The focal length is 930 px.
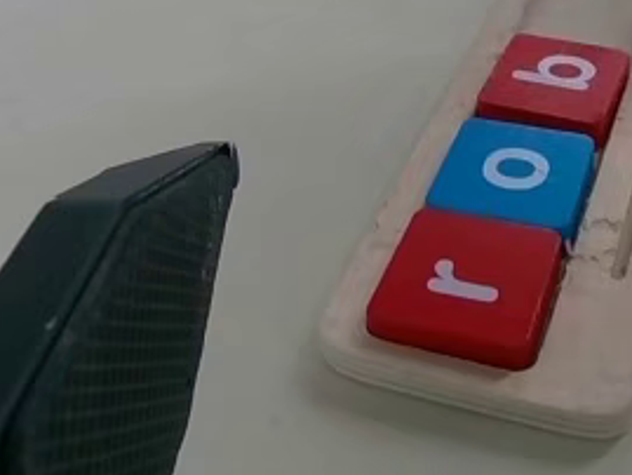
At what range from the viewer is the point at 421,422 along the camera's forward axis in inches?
6.11

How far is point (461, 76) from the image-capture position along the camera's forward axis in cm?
21.5

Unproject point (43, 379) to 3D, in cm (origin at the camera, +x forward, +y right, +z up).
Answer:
(6.6, -1.7, -0.9)

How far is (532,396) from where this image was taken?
0.15 meters

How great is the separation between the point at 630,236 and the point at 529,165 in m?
0.03

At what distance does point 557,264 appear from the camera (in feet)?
0.53

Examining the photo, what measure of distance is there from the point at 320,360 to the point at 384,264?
20 mm

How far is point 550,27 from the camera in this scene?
22.8 cm

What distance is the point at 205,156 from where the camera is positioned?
9.8 cm

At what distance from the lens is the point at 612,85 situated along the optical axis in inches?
7.64

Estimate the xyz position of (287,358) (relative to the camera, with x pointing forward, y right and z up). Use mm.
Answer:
(169, -4, -21)

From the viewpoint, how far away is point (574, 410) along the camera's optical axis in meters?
0.14

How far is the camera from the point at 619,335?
0.15m

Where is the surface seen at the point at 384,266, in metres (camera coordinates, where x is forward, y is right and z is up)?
(0.171, 0.013, -0.005)

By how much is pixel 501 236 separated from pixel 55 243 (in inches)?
4.12

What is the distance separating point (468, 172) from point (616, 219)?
0.098 ft
